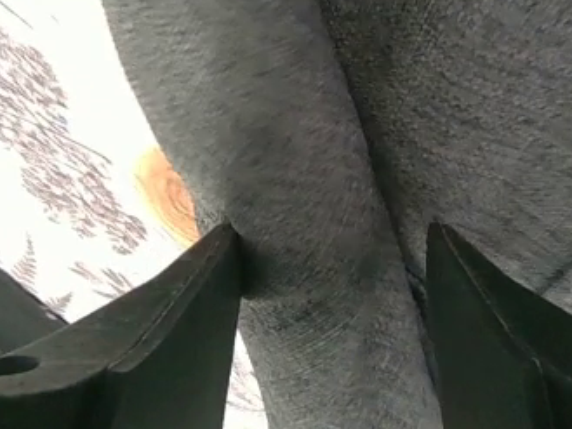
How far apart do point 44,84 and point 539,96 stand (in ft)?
0.44

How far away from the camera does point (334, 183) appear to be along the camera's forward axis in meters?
0.13

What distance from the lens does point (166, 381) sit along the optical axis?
0.09 meters

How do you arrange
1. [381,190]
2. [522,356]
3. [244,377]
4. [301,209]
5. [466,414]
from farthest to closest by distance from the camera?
[244,377] → [381,190] → [301,209] → [466,414] → [522,356]

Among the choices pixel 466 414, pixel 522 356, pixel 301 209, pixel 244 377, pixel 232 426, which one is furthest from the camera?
pixel 232 426

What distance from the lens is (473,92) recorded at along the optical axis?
131 mm

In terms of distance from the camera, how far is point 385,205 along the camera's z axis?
0.15 meters

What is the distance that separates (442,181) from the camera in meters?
0.15

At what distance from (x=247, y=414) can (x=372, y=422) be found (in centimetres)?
10.5

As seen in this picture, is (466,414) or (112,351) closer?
(112,351)

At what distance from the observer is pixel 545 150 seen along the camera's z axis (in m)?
0.13

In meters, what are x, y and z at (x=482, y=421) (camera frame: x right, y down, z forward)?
(0.027, 0.028, 0.093)

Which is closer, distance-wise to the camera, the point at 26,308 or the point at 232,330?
the point at 232,330

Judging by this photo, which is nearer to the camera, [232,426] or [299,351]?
[299,351]

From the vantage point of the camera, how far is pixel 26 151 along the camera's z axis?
0.21 meters

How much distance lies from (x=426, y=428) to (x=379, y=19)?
3.72 inches

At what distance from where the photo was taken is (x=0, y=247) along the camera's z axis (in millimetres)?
262

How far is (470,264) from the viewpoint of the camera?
11.4cm

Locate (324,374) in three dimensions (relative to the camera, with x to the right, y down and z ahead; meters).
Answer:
(0.009, 0.034, 0.150)

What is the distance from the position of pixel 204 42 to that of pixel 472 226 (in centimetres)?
7.4

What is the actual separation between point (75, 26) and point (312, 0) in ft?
0.25

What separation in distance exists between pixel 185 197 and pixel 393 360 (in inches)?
2.95

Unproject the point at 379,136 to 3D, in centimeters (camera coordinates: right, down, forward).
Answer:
(2.1, -1.7, 14.8)
